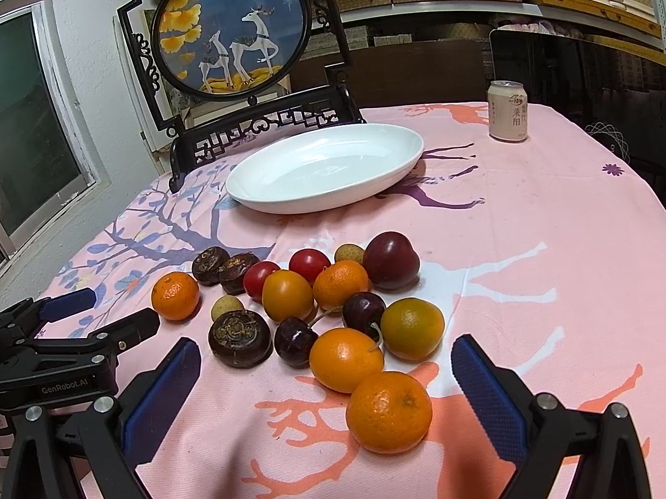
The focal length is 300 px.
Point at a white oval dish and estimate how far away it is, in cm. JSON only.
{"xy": [327, 168], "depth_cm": 40.1}
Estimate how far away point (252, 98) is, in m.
0.511
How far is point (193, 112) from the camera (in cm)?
136.3
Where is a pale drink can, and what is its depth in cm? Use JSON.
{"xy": [507, 112], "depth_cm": 34.9}
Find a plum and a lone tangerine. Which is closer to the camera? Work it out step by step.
Plum: pixel (391, 260), depth ≈ 19.7 cm
Lone tangerine: pixel (175, 296), depth ≈ 22.3 cm
Depths: 19.7 < 22.3
Closer: plum
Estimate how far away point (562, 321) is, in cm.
14.9
